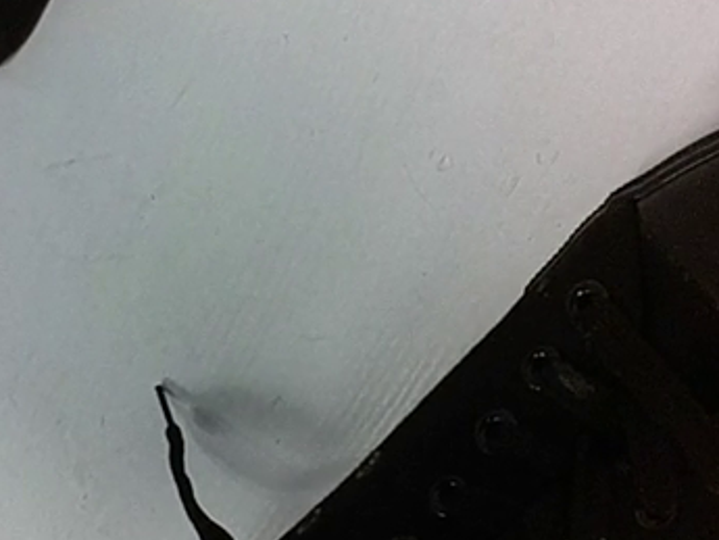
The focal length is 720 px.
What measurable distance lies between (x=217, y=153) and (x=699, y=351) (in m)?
0.181

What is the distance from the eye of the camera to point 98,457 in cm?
26.2

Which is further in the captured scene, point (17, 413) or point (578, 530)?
point (17, 413)

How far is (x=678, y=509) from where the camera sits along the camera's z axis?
13.3 cm

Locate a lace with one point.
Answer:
(184, 488)

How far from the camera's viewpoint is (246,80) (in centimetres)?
25.4

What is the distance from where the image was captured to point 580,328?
14.4cm

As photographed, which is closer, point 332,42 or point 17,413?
point 332,42

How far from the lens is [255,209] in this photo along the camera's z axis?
24.3 cm

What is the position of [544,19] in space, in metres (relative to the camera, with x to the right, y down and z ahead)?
(0.057, -0.074, 0.203)

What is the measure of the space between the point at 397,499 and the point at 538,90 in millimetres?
121

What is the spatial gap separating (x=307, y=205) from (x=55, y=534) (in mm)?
176

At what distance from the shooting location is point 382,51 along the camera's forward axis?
22.8 centimetres

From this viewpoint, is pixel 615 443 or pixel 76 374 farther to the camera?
pixel 76 374

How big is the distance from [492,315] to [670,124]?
0.073 metres

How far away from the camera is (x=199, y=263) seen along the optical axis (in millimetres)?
251

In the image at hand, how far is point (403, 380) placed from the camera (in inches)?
8.22

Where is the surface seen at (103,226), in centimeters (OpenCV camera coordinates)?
(-10.4, -1.8, 27.8)
